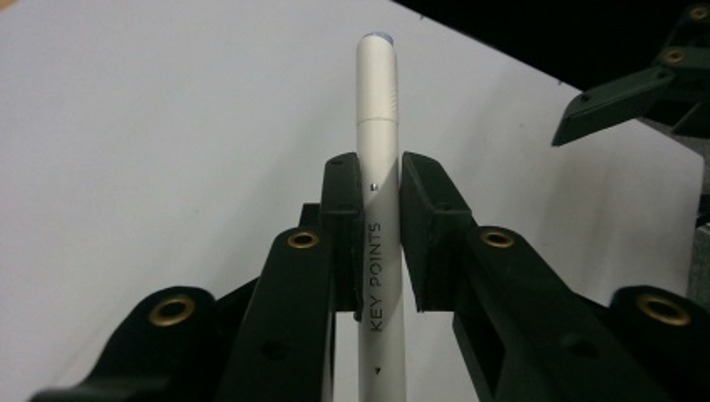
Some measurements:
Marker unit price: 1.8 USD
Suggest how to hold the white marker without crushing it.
Grip its barrel gently from both sides
Where along the depth axis is the white pen at (379, 208), counting from the camera, in centimeters?
approx. 9.7cm
How far away does point (206, 193) sit from the point where this was shot, in centimeters?
approx. 22.7cm
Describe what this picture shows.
A dark gripper holds a white marker over a pale surface, with part of another dark jointed mechanism visible at the upper right.
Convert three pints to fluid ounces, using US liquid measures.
Three US pints equal 48 US fluid ounces.
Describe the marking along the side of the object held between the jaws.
Dark lettering reading "KEY POINTS"
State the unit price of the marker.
The marker's unit price is 1.8 USD.
How far is point (37, 201) away from the white pen at (379, 208), in centimeters?
approx. 22.5cm
What's the z-distance of point (37, 201) from the camera, in centimeters?
approx. 21.2cm
